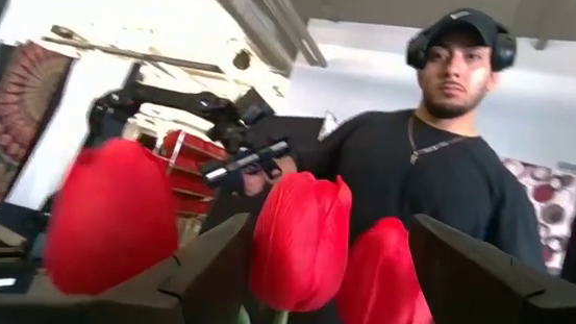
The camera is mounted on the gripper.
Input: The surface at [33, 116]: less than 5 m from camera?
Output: yes
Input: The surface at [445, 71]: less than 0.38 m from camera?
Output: no
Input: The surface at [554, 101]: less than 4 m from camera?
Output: yes
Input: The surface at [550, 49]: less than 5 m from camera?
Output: yes
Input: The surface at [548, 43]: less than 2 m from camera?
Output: no
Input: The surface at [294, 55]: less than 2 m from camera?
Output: no
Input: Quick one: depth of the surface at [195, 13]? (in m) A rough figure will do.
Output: 4.1 m
